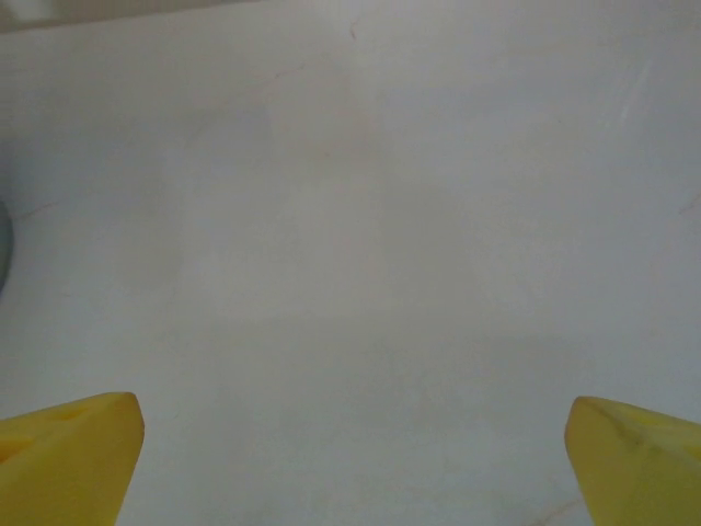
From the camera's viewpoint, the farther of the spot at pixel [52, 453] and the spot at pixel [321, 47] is the spot at pixel [321, 47].
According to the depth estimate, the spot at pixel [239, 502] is 0.135 m from the camera.
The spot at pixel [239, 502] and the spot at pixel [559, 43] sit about 0.315 m from each other.
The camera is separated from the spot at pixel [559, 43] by 0.280 m.
